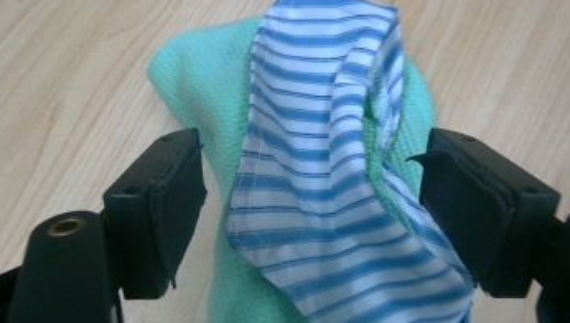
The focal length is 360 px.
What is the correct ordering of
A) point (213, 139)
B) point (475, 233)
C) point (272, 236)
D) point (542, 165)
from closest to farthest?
point (475, 233), point (272, 236), point (213, 139), point (542, 165)

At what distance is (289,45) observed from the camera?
13.8cm

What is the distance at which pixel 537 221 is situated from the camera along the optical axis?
0.070m

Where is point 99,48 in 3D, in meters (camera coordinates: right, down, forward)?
(-0.100, -0.061, 0.192)

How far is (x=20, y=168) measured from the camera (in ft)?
0.584

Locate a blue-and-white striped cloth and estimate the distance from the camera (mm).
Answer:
[327, 150], 130 mm

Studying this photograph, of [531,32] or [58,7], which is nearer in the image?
[531,32]

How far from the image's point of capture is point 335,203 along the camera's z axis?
124mm

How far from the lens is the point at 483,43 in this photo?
17.9cm

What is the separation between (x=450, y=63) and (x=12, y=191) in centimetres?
22.6

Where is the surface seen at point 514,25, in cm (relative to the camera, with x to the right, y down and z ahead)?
(11.8, -7.0, 18.1)

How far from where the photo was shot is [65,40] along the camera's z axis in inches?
7.67

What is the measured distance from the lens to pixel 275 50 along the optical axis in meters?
0.137

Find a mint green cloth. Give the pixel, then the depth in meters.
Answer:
(193, 76), 0.146 meters

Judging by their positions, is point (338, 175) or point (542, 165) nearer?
point (338, 175)

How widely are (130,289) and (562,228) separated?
0.087 meters

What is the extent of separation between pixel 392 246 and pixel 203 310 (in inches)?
3.52

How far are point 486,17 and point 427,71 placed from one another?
0.148 feet

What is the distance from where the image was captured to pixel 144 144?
0.177m
